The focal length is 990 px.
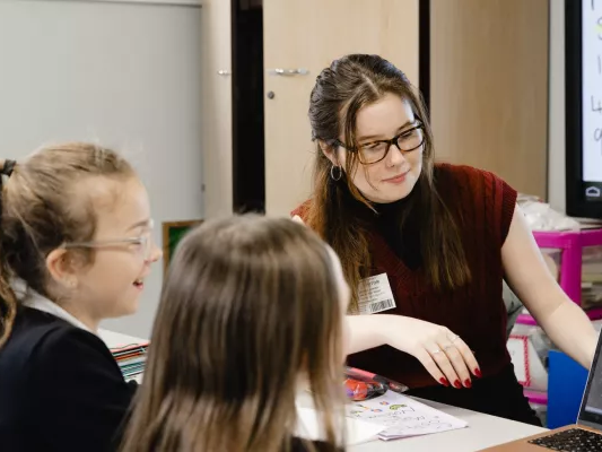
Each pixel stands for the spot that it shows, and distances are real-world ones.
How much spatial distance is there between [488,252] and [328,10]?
1.39 metres

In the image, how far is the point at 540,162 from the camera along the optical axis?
3.03 meters

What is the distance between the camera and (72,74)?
3742mm

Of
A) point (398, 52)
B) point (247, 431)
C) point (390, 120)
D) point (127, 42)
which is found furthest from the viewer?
point (127, 42)

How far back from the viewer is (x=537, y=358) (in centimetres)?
261

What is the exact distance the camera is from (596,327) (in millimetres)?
2429

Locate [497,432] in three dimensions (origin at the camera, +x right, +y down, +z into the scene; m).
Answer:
(0.33, 0.34, 1.65)

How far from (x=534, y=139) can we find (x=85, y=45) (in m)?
1.75

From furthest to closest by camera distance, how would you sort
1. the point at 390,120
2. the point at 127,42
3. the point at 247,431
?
1. the point at 127,42
2. the point at 390,120
3. the point at 247,431

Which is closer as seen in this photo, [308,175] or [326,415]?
[326,415]

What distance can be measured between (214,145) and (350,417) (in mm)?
2196

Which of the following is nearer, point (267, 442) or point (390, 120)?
point (267, 442)

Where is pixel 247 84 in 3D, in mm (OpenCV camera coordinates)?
(-191, -509, 3567)

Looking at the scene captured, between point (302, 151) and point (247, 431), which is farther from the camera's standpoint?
point (302, 151)

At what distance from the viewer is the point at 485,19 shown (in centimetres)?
293

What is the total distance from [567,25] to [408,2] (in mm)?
460

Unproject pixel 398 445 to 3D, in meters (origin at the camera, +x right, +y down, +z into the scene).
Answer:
(0.16, 0.35, 1.59)

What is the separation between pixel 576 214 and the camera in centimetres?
277

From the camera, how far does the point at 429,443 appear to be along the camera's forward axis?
160cm

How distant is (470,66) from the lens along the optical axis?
2914 millimetres

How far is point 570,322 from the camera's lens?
74.6 inches

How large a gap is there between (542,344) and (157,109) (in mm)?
1931

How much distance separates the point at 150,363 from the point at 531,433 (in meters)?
0.77
